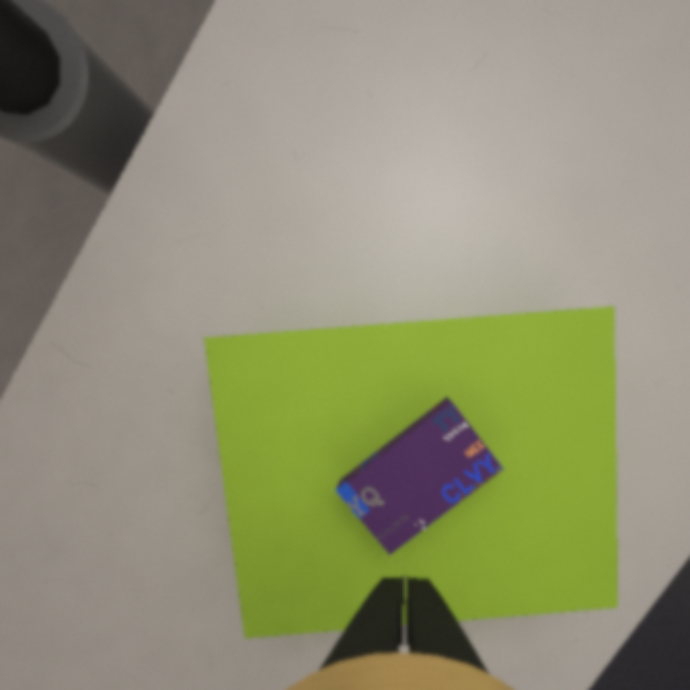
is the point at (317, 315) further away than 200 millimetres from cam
Yes.

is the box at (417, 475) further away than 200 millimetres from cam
Yes.

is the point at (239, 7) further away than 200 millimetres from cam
Yes.

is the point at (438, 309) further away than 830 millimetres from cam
No.

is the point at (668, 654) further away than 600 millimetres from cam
Yes.

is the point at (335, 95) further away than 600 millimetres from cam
No.

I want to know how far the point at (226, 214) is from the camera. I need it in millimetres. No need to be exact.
The estimated depth of the point at (226, 214) from the camera is 368 millimetres.

